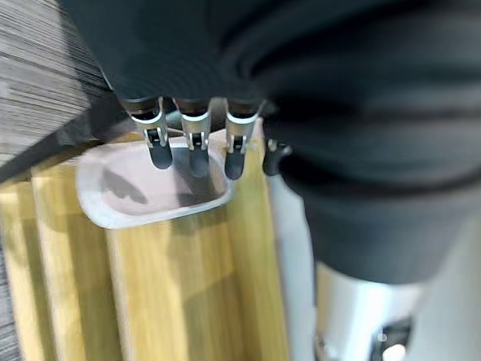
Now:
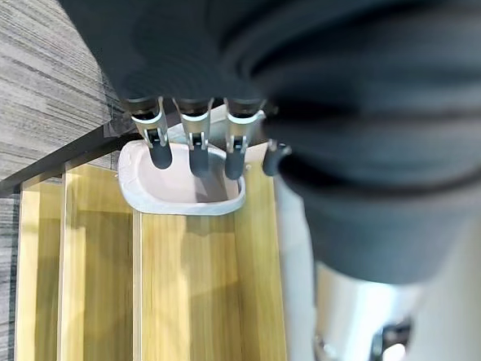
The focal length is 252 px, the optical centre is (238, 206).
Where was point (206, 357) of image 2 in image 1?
[207, 353]
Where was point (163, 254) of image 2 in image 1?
[147, 265]
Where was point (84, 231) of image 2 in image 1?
[66, 237]
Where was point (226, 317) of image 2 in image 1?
[224, 310]
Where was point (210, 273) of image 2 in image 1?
[204, 271]
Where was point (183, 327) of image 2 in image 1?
[178, 332]
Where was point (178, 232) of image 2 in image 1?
[161, 239]
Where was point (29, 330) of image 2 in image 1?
[32, 330]
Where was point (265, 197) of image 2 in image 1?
[257, 184]
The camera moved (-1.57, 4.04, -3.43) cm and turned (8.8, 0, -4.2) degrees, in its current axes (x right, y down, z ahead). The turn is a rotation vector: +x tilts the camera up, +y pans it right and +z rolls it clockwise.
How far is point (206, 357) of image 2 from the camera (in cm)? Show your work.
In image 1: (207, 353)
Lens distortion: small
Without the rotation = (207, 353) rotated by (-8.8, 0, 4.2) degrees = (190, 407)
Shift in y = 407 - 357 = 50 px
Pixels from centre = 407 - 206 = 201 px
Depth = (focal length * move down - pixels from centre * move ahead) / shift = (252 * 4.04 - 201 * (-3.43)) / 50 = (1018.08 - (-689.43)) / 50 = 1707.51 / 50 = 34.2 cm
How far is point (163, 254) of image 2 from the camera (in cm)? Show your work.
In image 1: (147, 265)
Lens distortion: small
Without the rotation = (147, 265) rotated by (-8.8, 0, 4.2) degrees = (137, 300)
Shift in y = 300 - 254 = 46 px
Pixels from centre = 300 - 206 = 94 px
Depth = (focal length * move down - pixels from centre * move ahead) / shift = (252 * 4.04 - 94 * (-3.43)) / 46 = (1018.08 - (-322.42)) / 46 = 1340.5 / 46 = 29.1 cm
